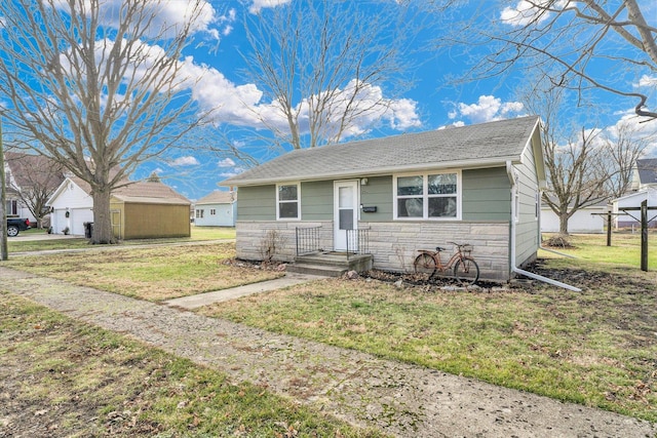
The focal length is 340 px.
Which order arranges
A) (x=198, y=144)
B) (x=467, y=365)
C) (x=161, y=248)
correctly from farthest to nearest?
(x=198, y=144), (x=161, y=248), (x=467, y=365)

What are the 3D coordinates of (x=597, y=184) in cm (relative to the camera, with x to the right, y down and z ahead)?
(1352, -175, 1727)

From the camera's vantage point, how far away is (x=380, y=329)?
14.5ft

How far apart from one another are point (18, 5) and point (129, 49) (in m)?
4.52

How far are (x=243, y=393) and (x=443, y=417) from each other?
1563 mm

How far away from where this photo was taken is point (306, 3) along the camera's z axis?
19688mm

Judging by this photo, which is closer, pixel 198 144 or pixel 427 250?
pixel 427 250

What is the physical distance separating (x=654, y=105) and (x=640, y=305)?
3428 millimetres

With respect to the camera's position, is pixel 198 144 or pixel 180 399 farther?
pixel 198 144

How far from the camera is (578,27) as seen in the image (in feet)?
17.0

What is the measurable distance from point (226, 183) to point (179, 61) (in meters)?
11.5

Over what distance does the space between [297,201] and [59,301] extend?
6.26 meters

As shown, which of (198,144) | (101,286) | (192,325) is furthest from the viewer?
(198,144)

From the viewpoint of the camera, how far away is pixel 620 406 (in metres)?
2.62

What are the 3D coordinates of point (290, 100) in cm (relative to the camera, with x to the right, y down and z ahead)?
(-244, -756, 2184)

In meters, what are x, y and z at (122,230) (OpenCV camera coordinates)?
(-12.78, 0.70, 21.36)

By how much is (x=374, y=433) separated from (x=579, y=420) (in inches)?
59.0

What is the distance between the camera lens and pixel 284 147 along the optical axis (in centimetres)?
2248

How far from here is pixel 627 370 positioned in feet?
10.7

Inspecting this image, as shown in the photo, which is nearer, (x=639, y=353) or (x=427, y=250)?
(x=639, y=353)

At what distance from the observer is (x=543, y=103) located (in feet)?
59.9

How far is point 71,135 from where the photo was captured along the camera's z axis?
18.0 meters

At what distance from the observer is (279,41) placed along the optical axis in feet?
69.4
